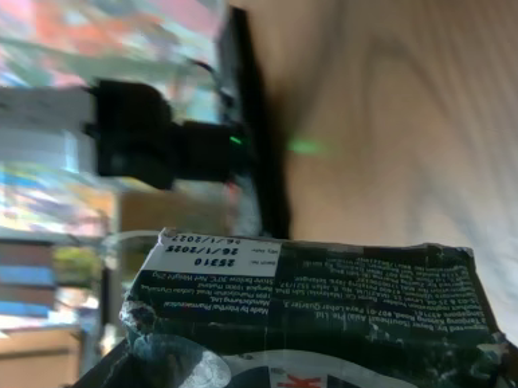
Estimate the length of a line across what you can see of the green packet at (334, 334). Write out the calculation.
True span ~ 5.9 cm
Edges: (128, 334), (501, 334)
Apparent span = 501 - 128 = 373 px
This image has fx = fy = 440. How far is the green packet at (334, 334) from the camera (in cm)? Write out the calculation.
Distance from the camera = focal length * true span / apparent span = 440 * 5.9 / 373 = 7.0 cm
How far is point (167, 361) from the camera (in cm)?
7.3
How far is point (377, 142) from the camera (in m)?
0.299
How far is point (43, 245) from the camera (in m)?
1.327
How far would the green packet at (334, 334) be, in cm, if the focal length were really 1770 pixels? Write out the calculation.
Distance from the camera = focal length * true span / apparent span = 1770 * 5.9 / 373 = 28.0 cm
